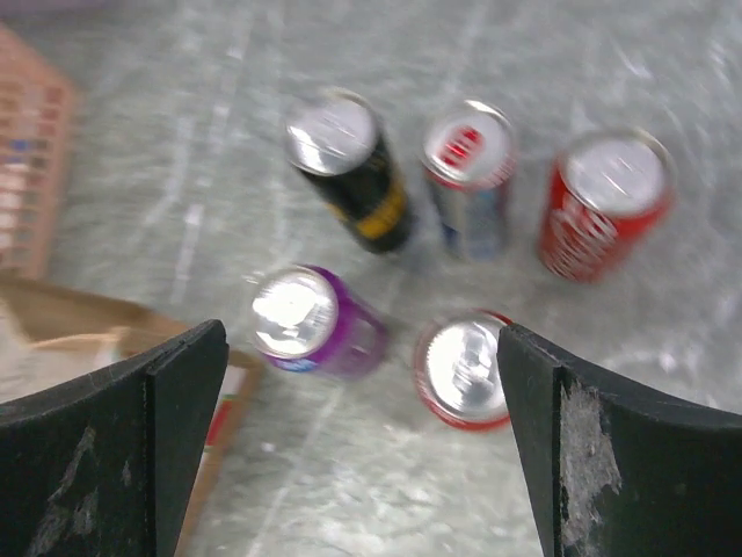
Approach-axis distance from fingertips to the red can @ (603,204), please. Use millimeters.
Answer:
100 millimeters.
Which direction, left or right, aligns the end effector with the red can @ (603,204)?
Answer:
Right.
